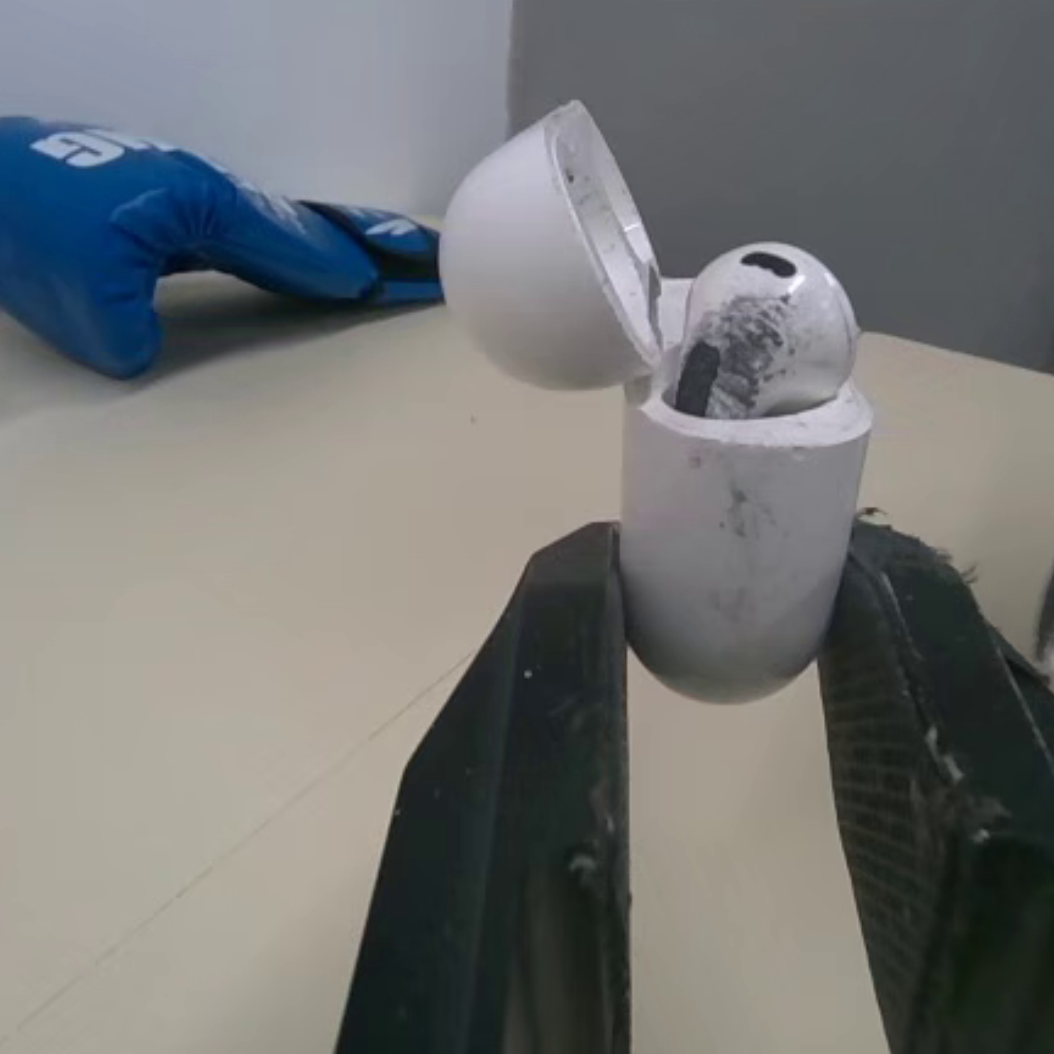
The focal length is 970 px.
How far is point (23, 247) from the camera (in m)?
0.439
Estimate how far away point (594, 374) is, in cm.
7.8
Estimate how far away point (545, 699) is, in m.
0.066
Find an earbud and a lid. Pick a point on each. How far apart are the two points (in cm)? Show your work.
Earbud: at (769, 347), depth ≈ 7.4 cm
Lid: at (547, 250), depth ≈ 7.2 cm
Difference across the image ≈ 1.8 cm
Depth difference = 7.4 - 7.2 = 0.2 cm
Total distance = √(difference across the image² + depth difference²) = √(1.8² + 0.2²) = 1.8 cm
